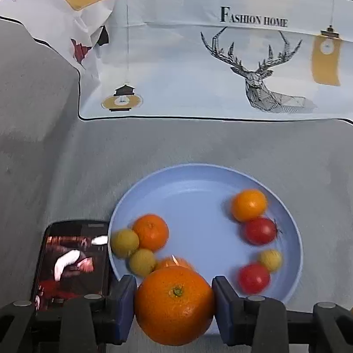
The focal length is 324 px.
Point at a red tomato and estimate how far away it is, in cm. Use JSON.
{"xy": [260, 230], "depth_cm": 33.2}
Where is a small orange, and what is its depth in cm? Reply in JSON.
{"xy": [150, 231], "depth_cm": 31.3}
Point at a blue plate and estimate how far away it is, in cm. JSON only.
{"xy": [185, 207], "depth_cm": 36.2}
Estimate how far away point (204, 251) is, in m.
0.332
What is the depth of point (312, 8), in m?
0.480
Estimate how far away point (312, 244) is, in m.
0.352
